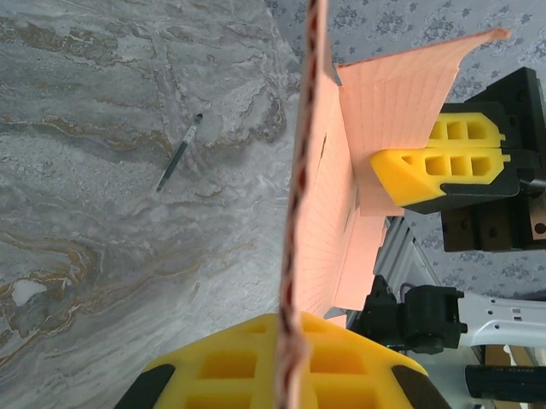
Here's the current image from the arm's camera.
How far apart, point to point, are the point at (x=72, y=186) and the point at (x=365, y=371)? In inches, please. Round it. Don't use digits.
Thirteen inches.
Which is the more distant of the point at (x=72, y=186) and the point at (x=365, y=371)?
The point at (x=72, y=186).
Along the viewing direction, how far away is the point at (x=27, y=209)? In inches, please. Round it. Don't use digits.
Eleven inches.
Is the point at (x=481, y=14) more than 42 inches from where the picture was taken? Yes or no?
No.
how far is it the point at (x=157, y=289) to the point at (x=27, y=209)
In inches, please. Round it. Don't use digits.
Five inches.
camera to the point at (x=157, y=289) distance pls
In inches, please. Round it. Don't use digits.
Thirteen inches.
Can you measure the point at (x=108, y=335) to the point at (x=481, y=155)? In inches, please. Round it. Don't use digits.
Twelve inches.
